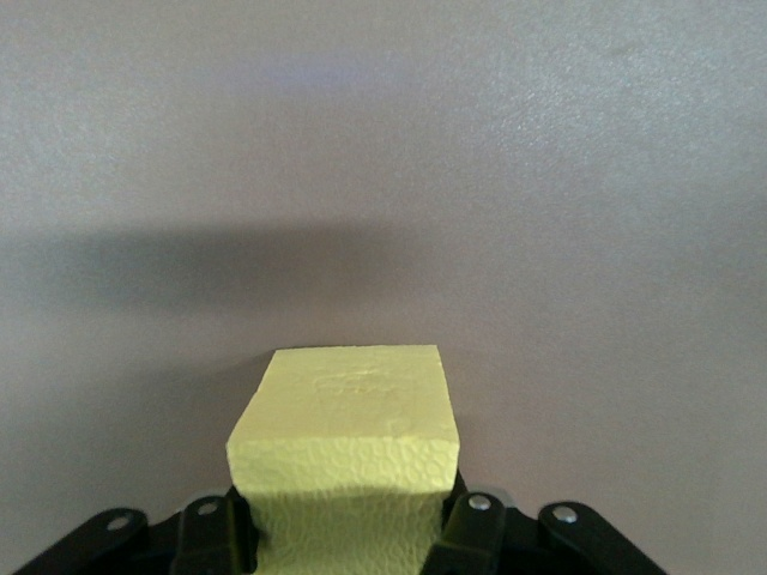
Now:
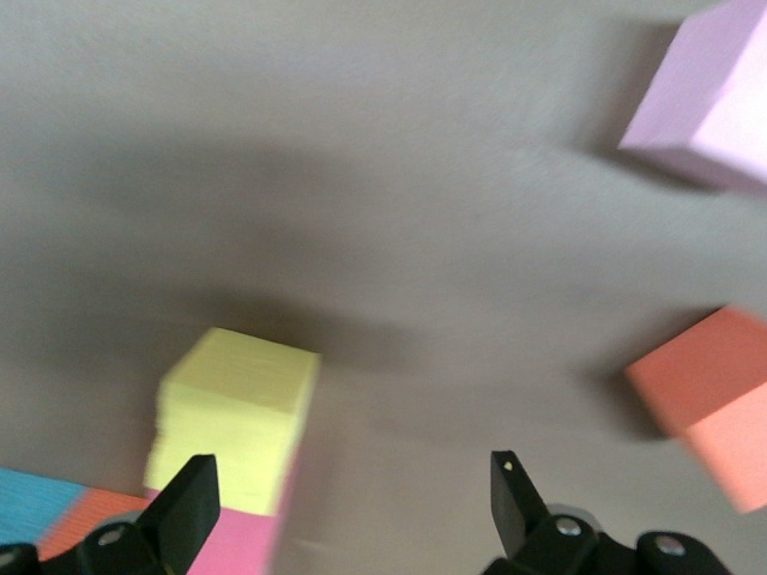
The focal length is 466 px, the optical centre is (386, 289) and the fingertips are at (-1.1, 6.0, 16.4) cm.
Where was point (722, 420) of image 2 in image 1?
out of view
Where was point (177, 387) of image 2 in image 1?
[243, 448]
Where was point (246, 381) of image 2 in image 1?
[350, 407]
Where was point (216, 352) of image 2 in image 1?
[286, 381]
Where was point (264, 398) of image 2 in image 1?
[390, 423]
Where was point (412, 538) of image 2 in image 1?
out of view
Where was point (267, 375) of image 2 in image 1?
[379, 390]
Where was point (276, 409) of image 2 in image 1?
[417, 436]
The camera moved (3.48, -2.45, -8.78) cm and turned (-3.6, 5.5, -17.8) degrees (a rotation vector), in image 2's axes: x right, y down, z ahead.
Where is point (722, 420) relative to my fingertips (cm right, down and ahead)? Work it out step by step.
In image 1: out of view, so can't triangulate
Depth ≈ 20.6 cm
Right of the camera ≈ 15.1 cm
Down from the camera ≈ 5.9 cm
From the fingertips = (right, down, depth) − fingertips = (15.1, 5.9, 20.6) − (-1.1, 6.0, 16.4) = (16.2, -0.1, 4.2) cm
Between the fingers? no
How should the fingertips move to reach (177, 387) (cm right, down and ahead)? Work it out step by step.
In image 1: (243, 448)
Lens distortion: small
Corrected for the turn = (243, 448) rotated by (3.6, -5.5, 17.8) degrees = (157, 363)
Shift in y = 363 − 387 = -24 px
Pixels from centre = 363 − 289 = 74 px
Depth = (focal length × move down − pixels from centre × move ahead) / shift = (466 × (-2.45) − 74 × (-8.78)) / (-24) = (-1141.7 − (-649.72)) / (-24) = -491.98 / (-24) = 20.5 cm
Right of the camera = (x − centre x) × depth / focal length = (177 − 386) × 20.5 / 466 = -9.2 cm
Down from the camera = (y − centre y) × depth / focal length = (387 − 289) × 20.5 / 466 = 4.3 cm
From the fingertips = (right, down, depth) − fingertips = (-9.2, 4.3, 20.5) − (-1.1, 6.0, 16.4) = (-8.1, -1.7, 4.1) cm
Between the fingers? no
